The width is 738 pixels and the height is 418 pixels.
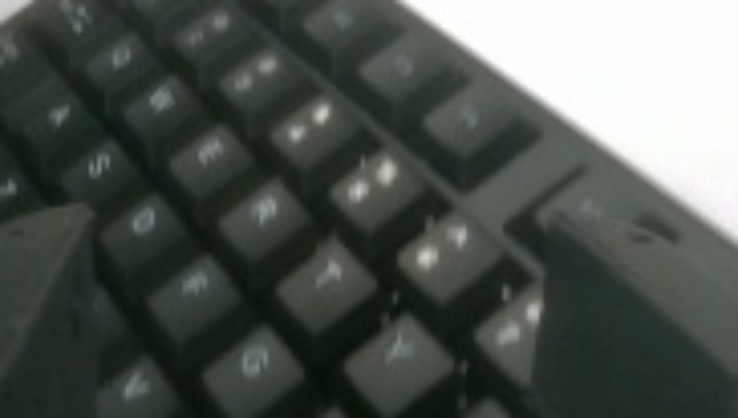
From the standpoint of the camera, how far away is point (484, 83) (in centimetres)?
17.4

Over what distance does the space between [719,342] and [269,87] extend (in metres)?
0.117

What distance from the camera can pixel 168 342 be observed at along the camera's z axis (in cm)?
15.0

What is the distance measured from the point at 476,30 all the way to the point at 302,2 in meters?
0.043

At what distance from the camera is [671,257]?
8.9 cm

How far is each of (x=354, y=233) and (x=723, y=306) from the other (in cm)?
8.3

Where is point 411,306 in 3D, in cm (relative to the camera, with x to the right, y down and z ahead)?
(0.7, 1.6, 15.1)

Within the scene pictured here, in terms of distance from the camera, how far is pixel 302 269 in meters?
0.153

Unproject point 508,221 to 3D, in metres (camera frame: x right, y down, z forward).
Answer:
(0.023, 0.002, 0.157)

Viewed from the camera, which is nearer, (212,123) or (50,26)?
(212,123)

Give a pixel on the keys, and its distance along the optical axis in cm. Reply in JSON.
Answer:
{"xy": [273, 107], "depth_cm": 17.6}

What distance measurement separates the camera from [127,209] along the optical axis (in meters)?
0.168

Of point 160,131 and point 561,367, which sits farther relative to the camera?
point 160,131

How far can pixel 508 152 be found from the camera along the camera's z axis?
0.165 metres

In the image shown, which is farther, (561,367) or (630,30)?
(630,30)

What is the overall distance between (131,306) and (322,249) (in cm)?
3.7

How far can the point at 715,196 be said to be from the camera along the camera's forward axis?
178 millimetres

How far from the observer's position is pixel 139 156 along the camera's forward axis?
0.177 metres
